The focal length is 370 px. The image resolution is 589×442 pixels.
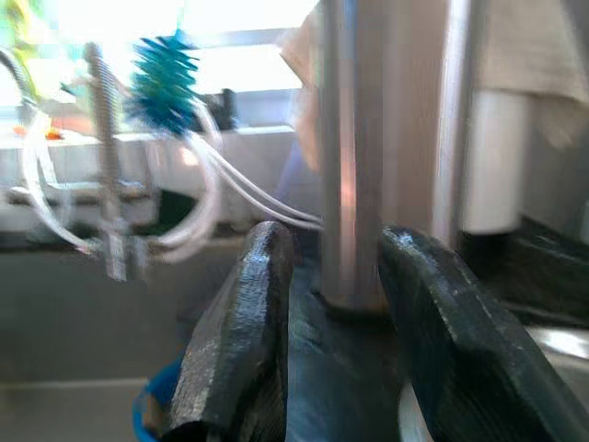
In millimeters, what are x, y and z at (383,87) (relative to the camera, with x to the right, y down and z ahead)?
(65, -90, 260)

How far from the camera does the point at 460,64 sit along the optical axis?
250 millimetres

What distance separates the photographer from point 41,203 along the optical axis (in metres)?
0.434

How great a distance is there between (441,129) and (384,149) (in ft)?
0.137

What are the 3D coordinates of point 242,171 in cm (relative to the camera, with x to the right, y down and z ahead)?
(-6.6, -5.7, 49.3)

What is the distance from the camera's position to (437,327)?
6.4cm

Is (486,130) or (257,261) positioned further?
(486,130)

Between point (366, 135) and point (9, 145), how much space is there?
52.8 cm

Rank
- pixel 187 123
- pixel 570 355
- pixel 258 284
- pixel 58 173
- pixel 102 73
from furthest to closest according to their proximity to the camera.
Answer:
pixel 58 173 → pixel 187 123 → pixel 102 73 → pixel 570 355 → pixel 258 284

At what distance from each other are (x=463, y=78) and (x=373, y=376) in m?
0.217

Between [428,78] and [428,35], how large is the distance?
0.028m

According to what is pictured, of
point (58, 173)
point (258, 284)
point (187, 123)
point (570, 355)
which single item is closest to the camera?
point (258, 284)

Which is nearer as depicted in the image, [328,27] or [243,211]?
[328,27]

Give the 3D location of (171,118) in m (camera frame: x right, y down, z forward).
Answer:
(-0.106, -0.085, 0.324)

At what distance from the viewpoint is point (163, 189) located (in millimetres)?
494

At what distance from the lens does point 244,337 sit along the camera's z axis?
5.8 cm

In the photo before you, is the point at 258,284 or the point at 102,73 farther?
the point at 102,73

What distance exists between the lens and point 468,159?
268 mm

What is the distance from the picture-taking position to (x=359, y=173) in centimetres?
28.0

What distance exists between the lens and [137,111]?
325 millimetres

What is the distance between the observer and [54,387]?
558 millimetres

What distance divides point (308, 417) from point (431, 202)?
0.568 feet

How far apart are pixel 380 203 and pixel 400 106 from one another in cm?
7.4
